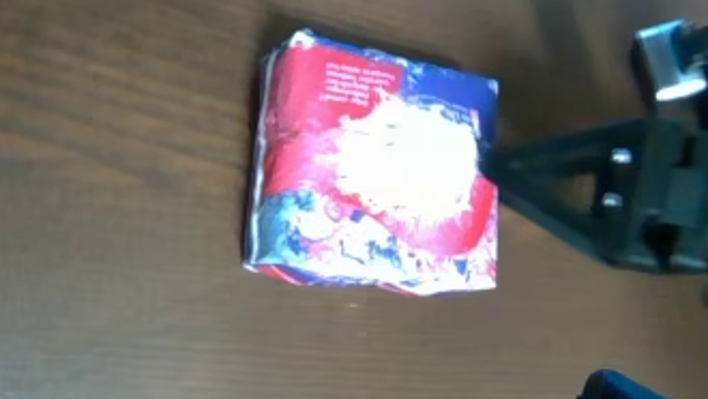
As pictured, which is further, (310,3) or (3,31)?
(310,3)

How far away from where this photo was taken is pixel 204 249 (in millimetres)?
364

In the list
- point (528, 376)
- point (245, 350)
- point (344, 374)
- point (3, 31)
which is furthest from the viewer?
point (528, 376)

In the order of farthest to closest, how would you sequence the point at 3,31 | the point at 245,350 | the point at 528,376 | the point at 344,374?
1. the point at 528,376
2. the point at 344,374
3. the point at 245,350
4. the point at 3,31

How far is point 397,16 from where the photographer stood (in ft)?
1.458

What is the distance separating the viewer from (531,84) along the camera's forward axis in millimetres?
495

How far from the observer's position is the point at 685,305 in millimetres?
549

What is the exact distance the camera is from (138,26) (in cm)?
35.5

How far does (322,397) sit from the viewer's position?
1.285ft

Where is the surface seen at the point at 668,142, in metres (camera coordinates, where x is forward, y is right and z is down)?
(0.338, 0.138, -0.026)

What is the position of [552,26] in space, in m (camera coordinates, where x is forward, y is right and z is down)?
(0.512, 0.136, -0.122)

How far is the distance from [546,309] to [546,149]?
0.511 ft

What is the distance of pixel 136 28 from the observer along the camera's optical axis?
0.355m

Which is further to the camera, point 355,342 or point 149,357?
point 355,342

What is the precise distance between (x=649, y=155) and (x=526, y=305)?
0.539 ft

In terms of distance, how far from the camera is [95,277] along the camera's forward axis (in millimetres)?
333

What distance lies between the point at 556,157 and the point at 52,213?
248mm

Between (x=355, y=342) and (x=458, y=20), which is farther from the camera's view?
(x=458, y=20)

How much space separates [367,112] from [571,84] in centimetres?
22.0

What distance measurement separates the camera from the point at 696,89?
37.8 centimetres

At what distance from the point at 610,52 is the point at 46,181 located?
41.0cm

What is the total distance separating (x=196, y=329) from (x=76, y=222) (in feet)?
0.273

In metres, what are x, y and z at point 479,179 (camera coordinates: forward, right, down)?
(0.381, 0.063, -0.011)
